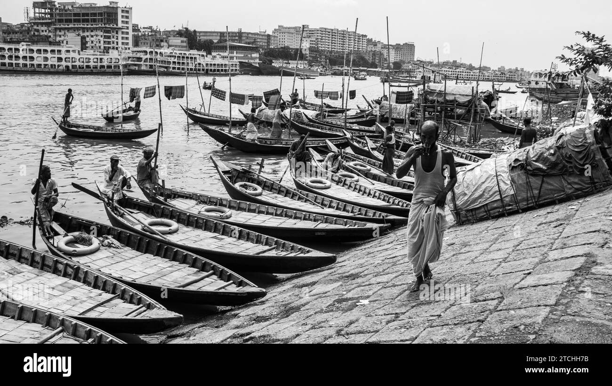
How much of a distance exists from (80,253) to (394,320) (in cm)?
583

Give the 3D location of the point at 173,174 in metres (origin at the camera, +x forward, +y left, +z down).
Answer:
(19.39, 5.20, -0.74)

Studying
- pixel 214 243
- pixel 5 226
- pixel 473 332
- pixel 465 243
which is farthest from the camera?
pixel 5 226

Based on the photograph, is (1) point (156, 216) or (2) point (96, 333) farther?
(1) point (156, 216)

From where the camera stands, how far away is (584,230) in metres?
6.36

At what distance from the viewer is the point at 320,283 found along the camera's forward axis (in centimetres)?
779

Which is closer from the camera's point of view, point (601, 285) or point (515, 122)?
point (601, 285)

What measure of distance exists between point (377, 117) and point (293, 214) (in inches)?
721

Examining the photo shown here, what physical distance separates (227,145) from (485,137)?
1681cm

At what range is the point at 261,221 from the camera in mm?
10992

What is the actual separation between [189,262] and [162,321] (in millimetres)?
2103

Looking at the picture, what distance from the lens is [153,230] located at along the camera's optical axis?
9414 mm

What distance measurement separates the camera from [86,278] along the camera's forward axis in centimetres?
747

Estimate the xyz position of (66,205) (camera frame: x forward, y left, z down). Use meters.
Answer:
(14.45, 7.00, 0.37)

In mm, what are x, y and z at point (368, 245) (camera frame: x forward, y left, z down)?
(10312, -1303, 1091)

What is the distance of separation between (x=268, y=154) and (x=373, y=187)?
9.60 meters

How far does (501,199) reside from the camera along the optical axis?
9.03 meters

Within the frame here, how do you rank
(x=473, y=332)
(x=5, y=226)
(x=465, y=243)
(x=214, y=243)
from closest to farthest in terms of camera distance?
1. (x=473, y=332)
2. (x=465, y=243)
3. (x=214, y=243)
4. (x=5, y=226)

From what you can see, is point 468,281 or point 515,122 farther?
point 515,122

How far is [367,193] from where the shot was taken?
1309cm

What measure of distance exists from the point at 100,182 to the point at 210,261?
440 inches

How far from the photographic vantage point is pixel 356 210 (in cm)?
1145

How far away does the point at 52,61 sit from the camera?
78.9 meters
